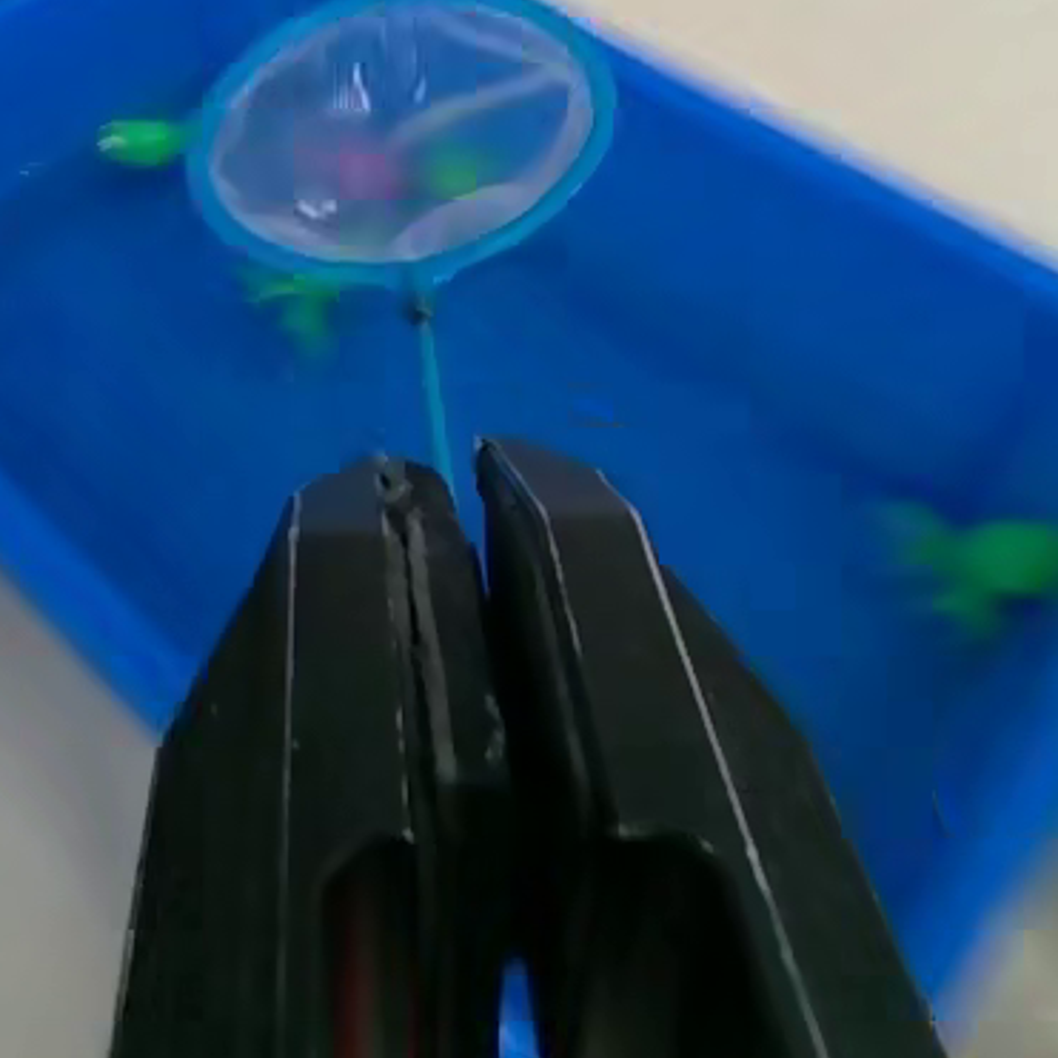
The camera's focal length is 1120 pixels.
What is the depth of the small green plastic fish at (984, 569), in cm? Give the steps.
Physical span ≈ 2.4 cm
Edges: (976, 637), (991, 524)
Span in the image = √((991 - 976)² + (637 - 524)²) = 114 px
Distance = focal length × physical span / span in the image = 1120 × 2.4 / 114 = 23.6 cm
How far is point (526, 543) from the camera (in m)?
0.072
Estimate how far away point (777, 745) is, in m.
0.062
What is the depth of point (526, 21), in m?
0.187
